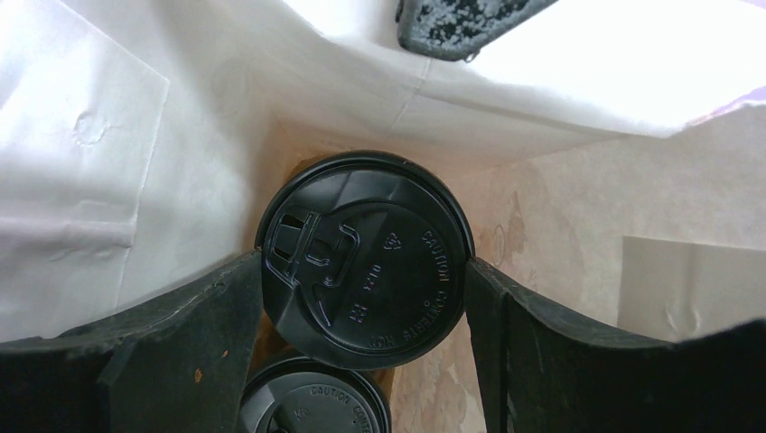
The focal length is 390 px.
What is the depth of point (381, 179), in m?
0.141
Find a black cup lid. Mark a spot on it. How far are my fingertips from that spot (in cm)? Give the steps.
Where the fingertips would meet: pixel (363, 261), depth ≈ 14.9 cm
Black cup lid: pixel (365, 241), depth ≈ 14.3 cm
Forward = object depth − fingertip depth = 14.3 − 14.9 = -0.6 cm
Right of the fingertips ≈ 0.1 cm
Down from the fingertips ≈ -0.8 cm
Straight-line distance = √(forward² + right² + down²) = √((-0.6)² + 0.1² + (-0.8)²) = 1.0 cm
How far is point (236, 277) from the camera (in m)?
0.119
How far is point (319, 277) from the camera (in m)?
0.142
